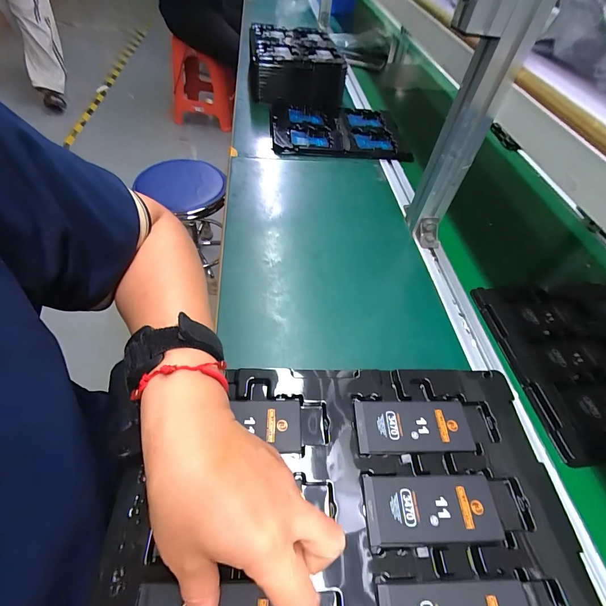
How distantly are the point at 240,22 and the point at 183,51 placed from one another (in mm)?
674

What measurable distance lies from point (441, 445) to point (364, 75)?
1130 mm

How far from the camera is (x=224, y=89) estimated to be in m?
1.96

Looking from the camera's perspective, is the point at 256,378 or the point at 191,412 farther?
the point at 256,378

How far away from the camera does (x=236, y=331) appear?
37.3 centimetres

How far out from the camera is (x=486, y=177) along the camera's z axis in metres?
0.51

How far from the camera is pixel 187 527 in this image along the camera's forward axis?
0.16 meters

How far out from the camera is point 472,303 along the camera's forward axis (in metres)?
0.45

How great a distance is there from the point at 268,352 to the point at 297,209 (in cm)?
27.5

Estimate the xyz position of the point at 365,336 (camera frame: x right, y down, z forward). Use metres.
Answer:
(0.078, 0.042, 0.405)

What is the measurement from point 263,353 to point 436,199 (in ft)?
1.09

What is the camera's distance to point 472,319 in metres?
0.43

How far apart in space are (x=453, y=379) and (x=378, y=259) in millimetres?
219

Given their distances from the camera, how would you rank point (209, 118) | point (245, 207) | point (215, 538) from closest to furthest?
1. point (215, 538)
2. point (245, 207)
3. point (209, 118)

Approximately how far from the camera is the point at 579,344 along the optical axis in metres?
0.41

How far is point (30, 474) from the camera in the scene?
0.539 ft

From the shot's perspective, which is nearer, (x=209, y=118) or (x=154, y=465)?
(x=154, y=465)

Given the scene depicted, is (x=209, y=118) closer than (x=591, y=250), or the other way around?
(x=591, y=250)

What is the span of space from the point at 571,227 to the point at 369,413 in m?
0.58

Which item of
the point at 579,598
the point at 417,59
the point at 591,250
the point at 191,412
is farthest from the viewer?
the point at 417,59

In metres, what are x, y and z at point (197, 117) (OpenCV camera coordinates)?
(-0.640, -1.130, 1.972)

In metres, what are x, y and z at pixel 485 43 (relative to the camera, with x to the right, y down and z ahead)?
(0.194, -0.276, 0.345)

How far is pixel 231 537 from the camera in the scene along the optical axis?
0.16 m
